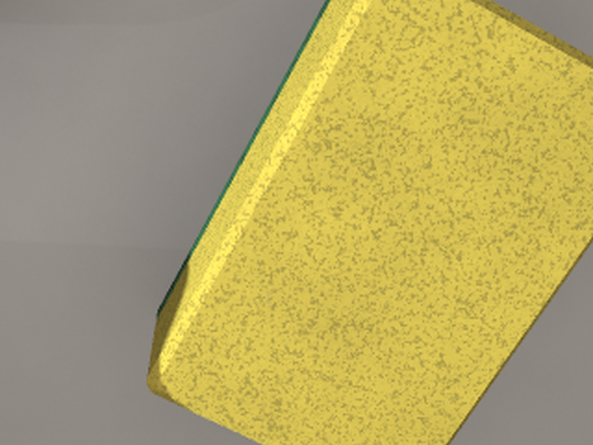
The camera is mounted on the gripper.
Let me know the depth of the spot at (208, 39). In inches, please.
6.2 inches

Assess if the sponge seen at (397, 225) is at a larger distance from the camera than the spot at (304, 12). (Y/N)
N

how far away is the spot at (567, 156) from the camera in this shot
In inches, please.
5.4 inches

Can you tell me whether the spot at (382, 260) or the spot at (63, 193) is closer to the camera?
The spot at (382, 260)

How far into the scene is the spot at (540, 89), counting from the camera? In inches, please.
5.2 inches

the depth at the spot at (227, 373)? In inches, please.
5.5 inches

